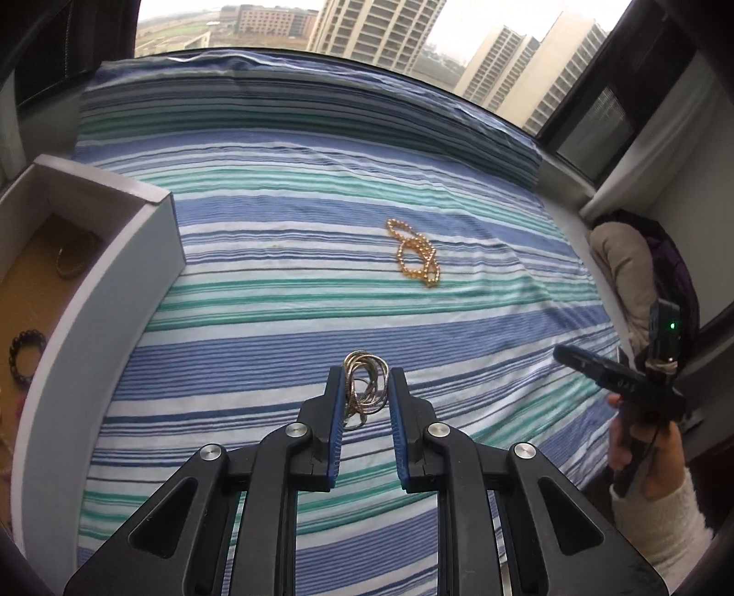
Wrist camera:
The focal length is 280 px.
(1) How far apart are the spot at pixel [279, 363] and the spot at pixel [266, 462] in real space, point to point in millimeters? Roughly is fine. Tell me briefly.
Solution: Looks like 198 millimeters.
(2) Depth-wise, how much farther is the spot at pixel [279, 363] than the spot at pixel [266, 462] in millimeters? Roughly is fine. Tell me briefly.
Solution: 190 millimeters.
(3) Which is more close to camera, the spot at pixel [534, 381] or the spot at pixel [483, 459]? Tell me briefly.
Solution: The spot at pixel [483, 459].
